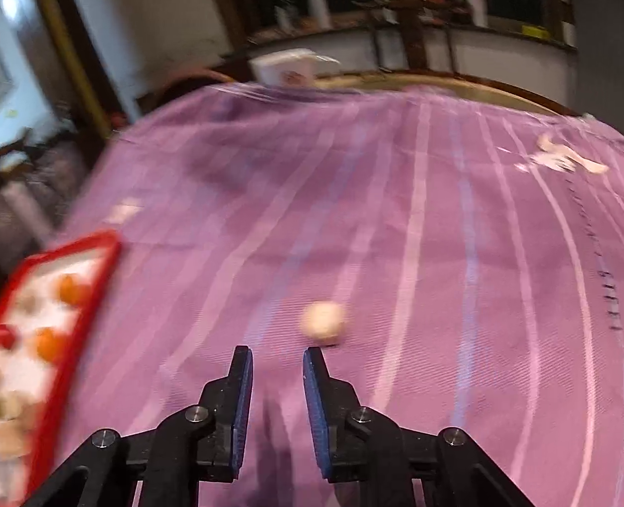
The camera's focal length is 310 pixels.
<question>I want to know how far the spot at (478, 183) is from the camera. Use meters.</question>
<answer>0.260 meters.</answer>
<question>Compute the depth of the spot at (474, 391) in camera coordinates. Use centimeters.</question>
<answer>13.5 centimeters.</answer>
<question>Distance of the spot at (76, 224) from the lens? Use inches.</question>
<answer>15.3 inches.</answer>
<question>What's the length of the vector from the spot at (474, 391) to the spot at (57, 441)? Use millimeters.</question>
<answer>274 millimeters.</answer>
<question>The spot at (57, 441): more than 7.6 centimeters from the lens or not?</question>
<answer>Yes.</answer>
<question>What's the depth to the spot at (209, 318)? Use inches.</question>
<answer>8.0 inches.</answer>
